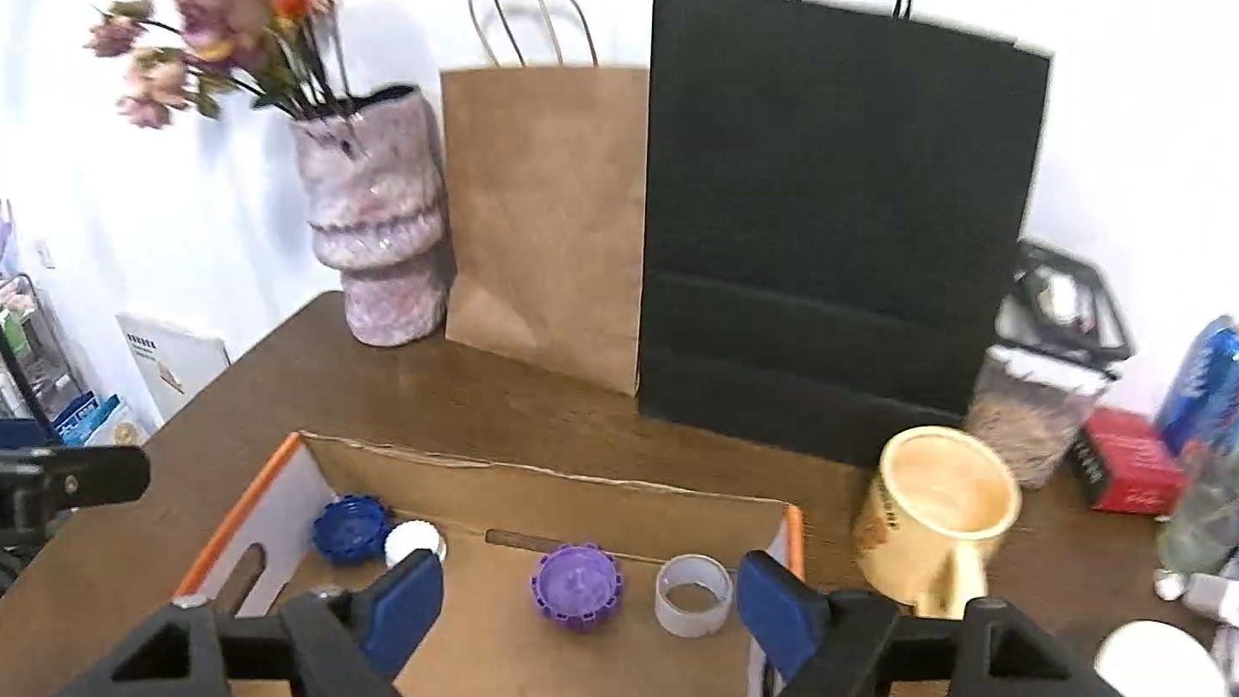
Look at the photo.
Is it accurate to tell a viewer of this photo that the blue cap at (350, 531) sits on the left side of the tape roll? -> yes
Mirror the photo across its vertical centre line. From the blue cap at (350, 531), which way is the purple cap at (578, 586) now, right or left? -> left
